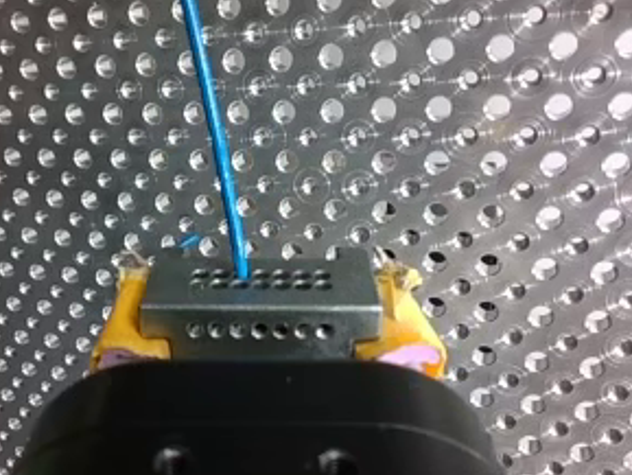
camera depth of the spot at pixel (296, 377) ... 8.5 cm
camera depth of the spot at pixel (232, 108) ... 27.3 cm
depth order the spot at pixel (311, 283) vs the spot at pixel (462, 314) - farther ... the spot at pixel (462, 314)
far object the spot at pixel (232, 130) vs the spot at pixel (38, 408) ... the spot at pixel (38, 408)
